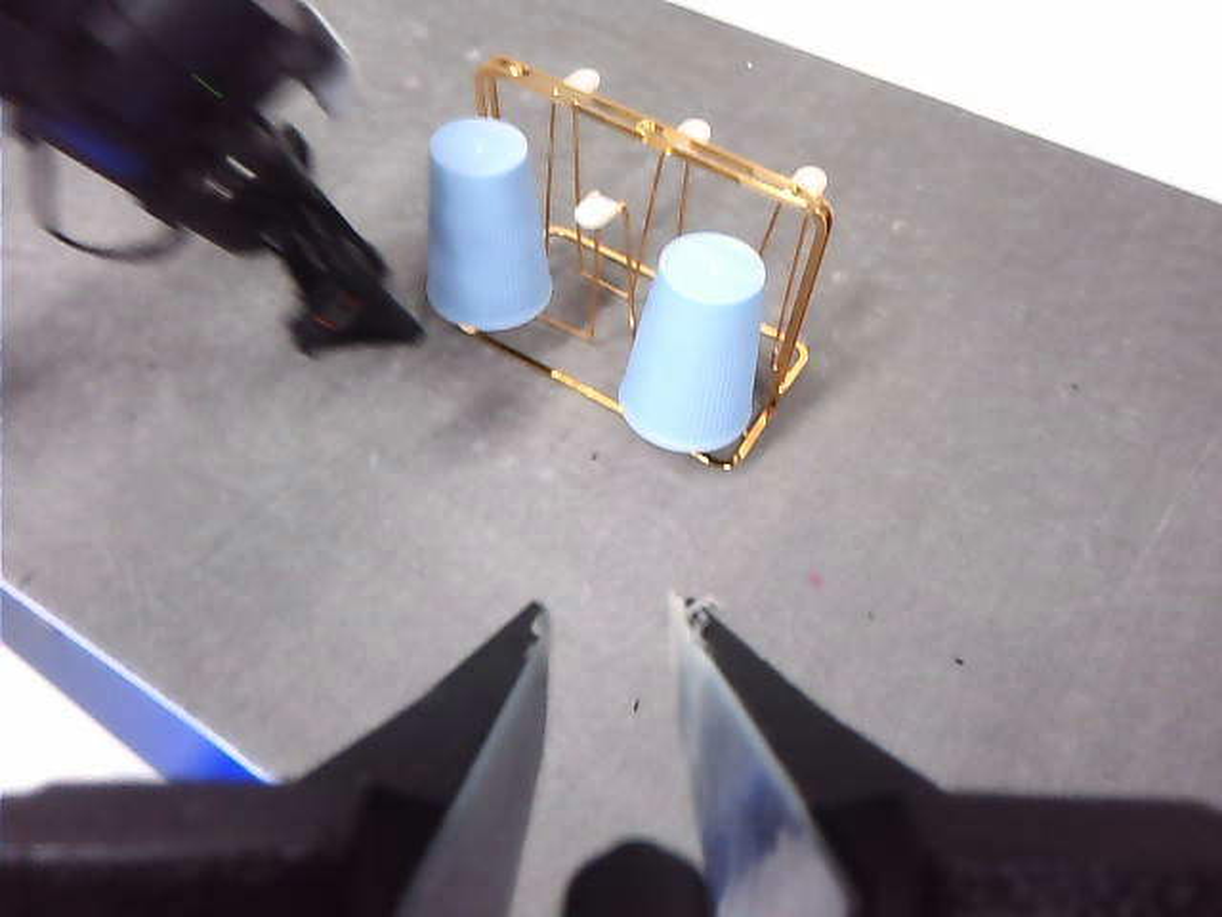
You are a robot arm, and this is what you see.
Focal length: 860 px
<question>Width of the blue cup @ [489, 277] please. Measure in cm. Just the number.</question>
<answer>6.2</answer>
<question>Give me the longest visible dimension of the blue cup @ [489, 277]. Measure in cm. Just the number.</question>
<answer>11.7</answer>
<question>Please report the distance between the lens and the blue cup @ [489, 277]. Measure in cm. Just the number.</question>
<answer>49.4</answer>
